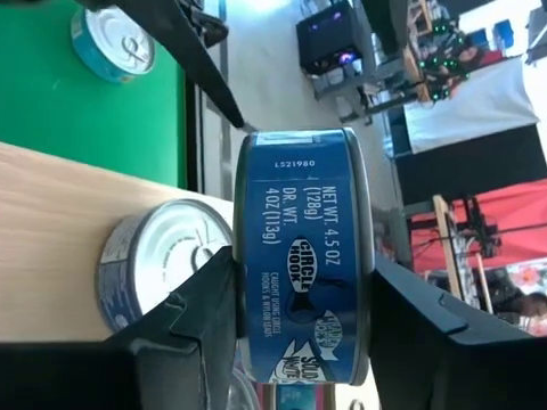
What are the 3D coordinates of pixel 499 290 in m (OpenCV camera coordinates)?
(2.257, 0.858, 3.709)

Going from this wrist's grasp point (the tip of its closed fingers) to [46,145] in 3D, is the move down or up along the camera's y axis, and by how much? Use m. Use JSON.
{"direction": "up", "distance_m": 0.071}

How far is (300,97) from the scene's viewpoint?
3.055 m

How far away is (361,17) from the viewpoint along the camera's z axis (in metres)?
3.259

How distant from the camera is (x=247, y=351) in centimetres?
9.2

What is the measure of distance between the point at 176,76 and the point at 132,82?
8.2 centimetres

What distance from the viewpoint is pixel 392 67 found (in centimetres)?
326.4

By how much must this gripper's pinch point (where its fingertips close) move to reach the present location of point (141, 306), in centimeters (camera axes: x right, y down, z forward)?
(-7.1, 3.1, 6.5)

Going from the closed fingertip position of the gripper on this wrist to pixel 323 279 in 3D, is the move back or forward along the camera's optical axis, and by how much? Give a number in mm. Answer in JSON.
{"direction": "back", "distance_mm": 24}

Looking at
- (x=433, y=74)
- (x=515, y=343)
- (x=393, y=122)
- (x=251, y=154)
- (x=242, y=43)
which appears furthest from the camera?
(x=393, y=122)

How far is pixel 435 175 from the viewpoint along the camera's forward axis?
460.8cm

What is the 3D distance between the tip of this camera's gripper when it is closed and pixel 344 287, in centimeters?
2.5

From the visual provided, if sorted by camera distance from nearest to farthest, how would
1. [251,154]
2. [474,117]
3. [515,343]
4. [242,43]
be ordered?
[515,343]
[251,154]
[242,43]
[474,117]

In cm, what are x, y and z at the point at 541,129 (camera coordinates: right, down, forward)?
(280.7, -79.3, 387.2)

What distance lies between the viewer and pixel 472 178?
4.380 meters

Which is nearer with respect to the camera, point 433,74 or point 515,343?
point 515,343

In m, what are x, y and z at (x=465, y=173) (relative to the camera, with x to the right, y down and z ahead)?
(2.289, -0.375, 4.431)

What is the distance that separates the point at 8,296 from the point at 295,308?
13.9 cm

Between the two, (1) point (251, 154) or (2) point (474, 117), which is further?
(2) point (474, 117)

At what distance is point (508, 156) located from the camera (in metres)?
4.217

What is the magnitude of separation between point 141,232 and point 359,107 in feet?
12.629

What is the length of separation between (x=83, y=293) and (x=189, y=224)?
65mm

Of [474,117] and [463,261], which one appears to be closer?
[463,261]

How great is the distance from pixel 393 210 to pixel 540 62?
259.3 centimetres

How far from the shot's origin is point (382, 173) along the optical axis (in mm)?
4633

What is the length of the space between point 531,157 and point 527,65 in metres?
0.992

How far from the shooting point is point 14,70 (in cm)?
31.7
